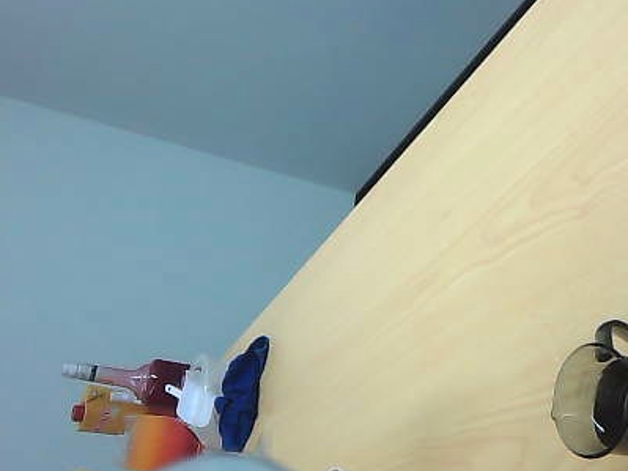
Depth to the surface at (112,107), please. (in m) 2.646 m
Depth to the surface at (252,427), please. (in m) 1.140 m
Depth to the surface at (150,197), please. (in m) 2.695 m
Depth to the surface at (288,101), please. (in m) 2.541 m
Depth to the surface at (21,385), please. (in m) 2.252 m
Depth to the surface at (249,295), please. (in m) 2.669 m
